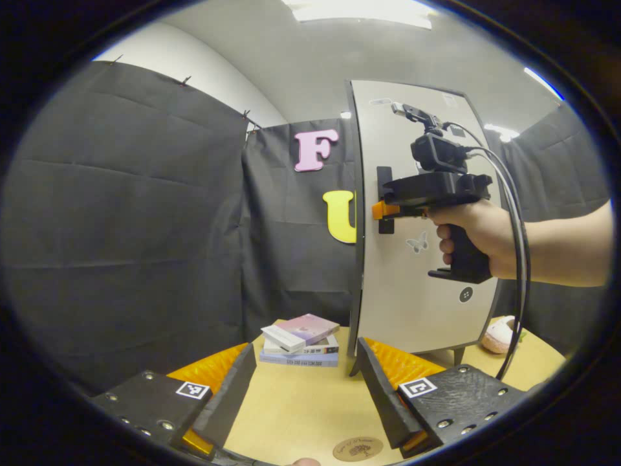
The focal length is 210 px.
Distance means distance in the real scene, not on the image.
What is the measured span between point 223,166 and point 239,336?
1.18 m

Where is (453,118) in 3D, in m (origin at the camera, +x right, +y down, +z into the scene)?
(0.402, -0.362, 0.383)

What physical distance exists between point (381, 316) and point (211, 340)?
94.7 centimetres

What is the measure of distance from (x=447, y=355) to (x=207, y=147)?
1.52 m

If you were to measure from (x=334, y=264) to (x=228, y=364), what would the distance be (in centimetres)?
99.7

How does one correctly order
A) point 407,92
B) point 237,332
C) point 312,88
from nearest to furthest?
point 407,92 < point 237,332 < point 312,88

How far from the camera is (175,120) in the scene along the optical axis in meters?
0.72

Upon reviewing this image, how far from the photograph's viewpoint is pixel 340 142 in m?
1.23

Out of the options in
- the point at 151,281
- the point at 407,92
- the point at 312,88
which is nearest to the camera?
the point at 407,92

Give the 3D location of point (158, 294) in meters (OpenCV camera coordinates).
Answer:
(-0.648, 0.301, 0.675)

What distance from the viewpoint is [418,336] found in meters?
0.42

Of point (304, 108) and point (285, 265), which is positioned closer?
point (285, 265)

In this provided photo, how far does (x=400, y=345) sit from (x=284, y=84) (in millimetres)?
3082

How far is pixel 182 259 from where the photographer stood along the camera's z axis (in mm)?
816

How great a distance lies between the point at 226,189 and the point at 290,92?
7.289 ft

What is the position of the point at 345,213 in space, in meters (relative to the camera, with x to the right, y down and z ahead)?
(0.190, -0.119, 1.119)

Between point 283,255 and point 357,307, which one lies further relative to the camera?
point 283,255

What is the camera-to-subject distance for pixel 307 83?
2024mm

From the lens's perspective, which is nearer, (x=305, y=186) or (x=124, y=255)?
(x=124, y=255)

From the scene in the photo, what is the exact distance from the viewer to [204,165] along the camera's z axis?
3.110 feet

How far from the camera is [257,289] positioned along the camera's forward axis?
1148 millimetres

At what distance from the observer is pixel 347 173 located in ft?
3.94

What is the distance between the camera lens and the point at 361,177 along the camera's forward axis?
1.462 feet
